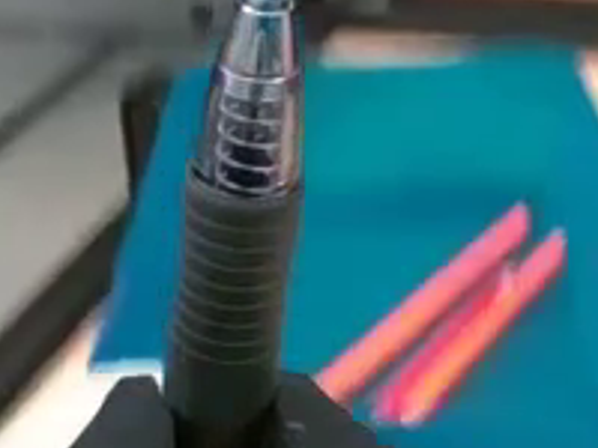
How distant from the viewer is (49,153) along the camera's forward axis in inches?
91.83

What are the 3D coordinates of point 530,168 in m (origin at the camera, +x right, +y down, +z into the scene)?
(0.108, -0.026, 0.496)

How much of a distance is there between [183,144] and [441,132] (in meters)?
0.13

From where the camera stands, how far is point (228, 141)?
8.1 cm

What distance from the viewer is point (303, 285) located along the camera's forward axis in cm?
43.8

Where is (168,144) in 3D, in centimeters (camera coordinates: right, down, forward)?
(-5.8, -3.5, 42.3)

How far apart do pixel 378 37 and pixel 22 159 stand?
179.2cm

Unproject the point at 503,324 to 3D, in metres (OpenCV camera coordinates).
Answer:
(0.079, 0.040, 0.405)

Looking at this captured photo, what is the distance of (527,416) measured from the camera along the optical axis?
367 millimetres

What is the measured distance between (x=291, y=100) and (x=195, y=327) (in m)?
0.02

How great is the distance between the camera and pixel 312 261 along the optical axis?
1.487 feet

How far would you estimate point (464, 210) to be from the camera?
484 millimetres

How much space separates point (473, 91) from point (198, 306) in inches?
16.29

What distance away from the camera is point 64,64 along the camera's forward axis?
2777mm

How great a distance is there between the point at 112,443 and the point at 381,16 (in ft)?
2.02

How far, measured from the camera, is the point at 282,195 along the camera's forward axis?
83mm

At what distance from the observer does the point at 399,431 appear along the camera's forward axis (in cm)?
28.4
